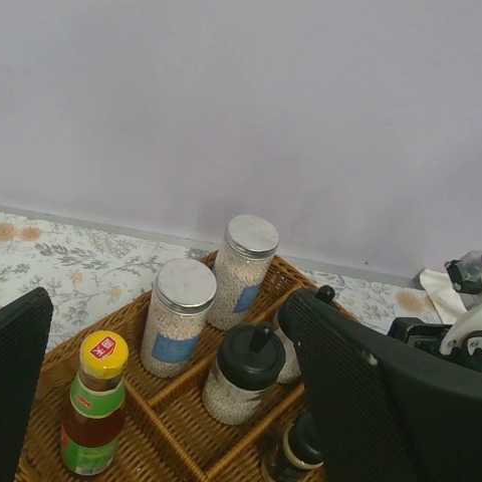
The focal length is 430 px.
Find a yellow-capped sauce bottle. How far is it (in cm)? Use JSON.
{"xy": [94, 414], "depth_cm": 31.9}
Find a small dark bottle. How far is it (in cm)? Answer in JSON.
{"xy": [295, 457], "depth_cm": 37.8}
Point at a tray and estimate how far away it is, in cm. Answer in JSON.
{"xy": [177, 446], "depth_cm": 39.2}
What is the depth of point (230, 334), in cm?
41.7
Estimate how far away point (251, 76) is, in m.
0.49
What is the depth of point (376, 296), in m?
0.64
